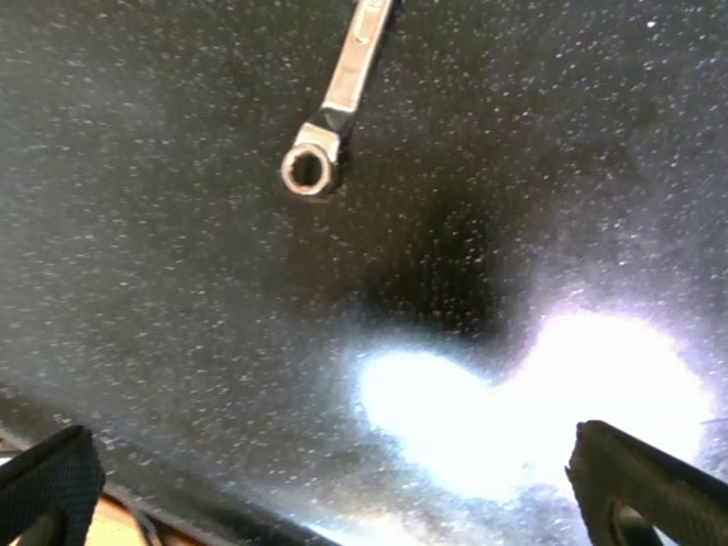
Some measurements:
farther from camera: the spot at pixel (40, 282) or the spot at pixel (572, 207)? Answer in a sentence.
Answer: The spot at pixel (40, 282), it's more distant.
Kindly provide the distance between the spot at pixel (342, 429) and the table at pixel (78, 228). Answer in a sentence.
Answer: The distance is about 13.7 cm.
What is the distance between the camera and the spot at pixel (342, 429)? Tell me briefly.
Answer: 18.6 cm or so.
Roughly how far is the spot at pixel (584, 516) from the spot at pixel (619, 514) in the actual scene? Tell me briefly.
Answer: About 1.3 cm, straight-line.
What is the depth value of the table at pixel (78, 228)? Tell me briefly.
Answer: Around 19.7 cm.
